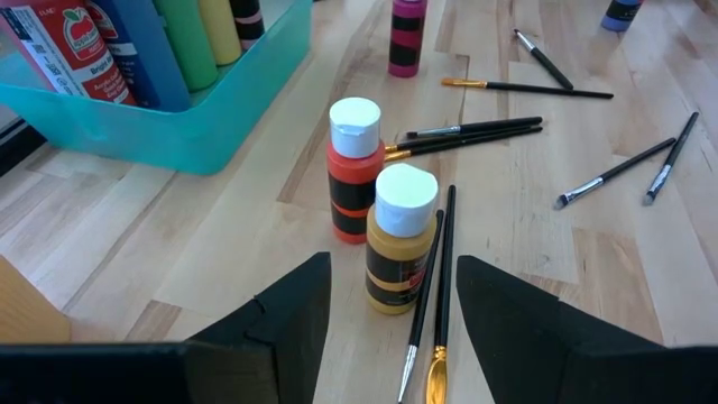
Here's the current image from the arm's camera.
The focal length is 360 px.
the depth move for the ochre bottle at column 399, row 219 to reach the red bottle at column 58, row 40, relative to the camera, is farther
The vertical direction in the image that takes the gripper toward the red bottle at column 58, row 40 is up.
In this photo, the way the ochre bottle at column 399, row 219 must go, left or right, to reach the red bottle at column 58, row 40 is left.
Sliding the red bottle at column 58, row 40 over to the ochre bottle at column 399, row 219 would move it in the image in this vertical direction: down.
